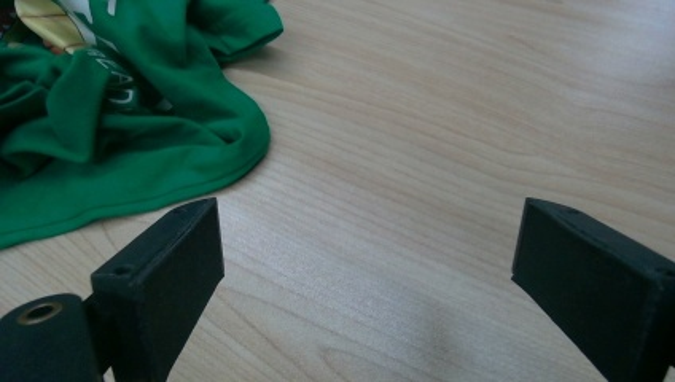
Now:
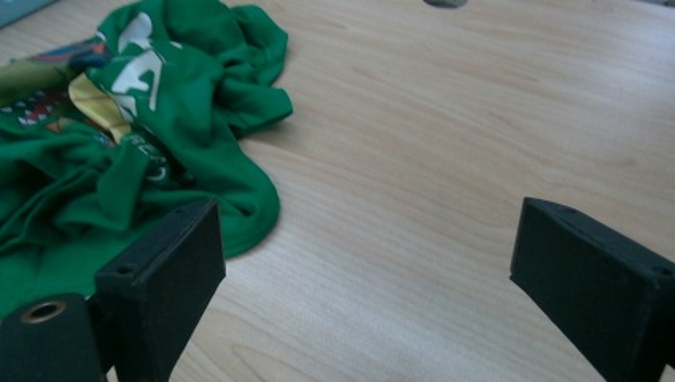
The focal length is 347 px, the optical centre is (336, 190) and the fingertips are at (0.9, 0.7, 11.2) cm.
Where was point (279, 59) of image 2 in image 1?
out of view
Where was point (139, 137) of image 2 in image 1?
[98, 52]
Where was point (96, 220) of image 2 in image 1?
[50, 149]
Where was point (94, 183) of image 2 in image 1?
[43, 104]
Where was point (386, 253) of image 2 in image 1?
[394, 185]
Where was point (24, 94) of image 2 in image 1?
out of view
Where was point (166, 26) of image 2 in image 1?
out of view
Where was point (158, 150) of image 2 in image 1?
[123, 69]
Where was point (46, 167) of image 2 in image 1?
out of view
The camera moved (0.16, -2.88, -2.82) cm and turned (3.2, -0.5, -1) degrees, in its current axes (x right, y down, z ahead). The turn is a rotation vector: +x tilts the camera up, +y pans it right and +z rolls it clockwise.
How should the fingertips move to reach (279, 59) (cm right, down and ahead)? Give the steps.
Same point in image 1: out of view, so can't triangulate
Depth ≈ 29.0 cm
Right of the camera = (x - centre x) × depth / focal length = (279 - 336) × 29.0 / 347 = -4.8 cm
Down from the camera = (y - centre y) × depth / focal length = (59 - 190) × 29.0 / 347 = -10.9 cm
Offset = (right, down, depth) - fingertips = (-4.8, -10.9, 29.0) - (0.9, 0.7, 11.2) = (-5.7, -11.6, 17.8) cm
Would the fingertips close on that exact spot? no
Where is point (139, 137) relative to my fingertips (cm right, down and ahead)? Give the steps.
Same point in image 1: (98, 52)
Lens distortion: small
With the camera's turn undone = (98, 52) rotated by (-3.2, 0.5, 1) degrees = (109, 71)
Shift in y = 71 - 137 = -66 px
Pixels from centre = 71 - 190 = -119 px
Depth = (focal length × move down - pixels from centre × move ahead) / shift = (347 × (-2.88) - (-119) × (-2.82)) / (-66) = (-999.36 - 335.58) / (-66) = -1334.94 / (-66) = 20.2 cm
Right of the camera = (x - centre x) × depth / focal length = (139 - 336) × 20.2 / 347 = -11.5 cm
Down from the camera = (y - centre y) × depth / focal length = (137 - 190) × 20.2 / 347 = -3.1 cm
Offset = (right, down, depth) - fingertips = (-11.5, -3.1, 20.2) - (0.9, 0.7, 11.2) = (-12.4, -3.8, 9.0) cm
Would the fingertips close on that exact spot? no
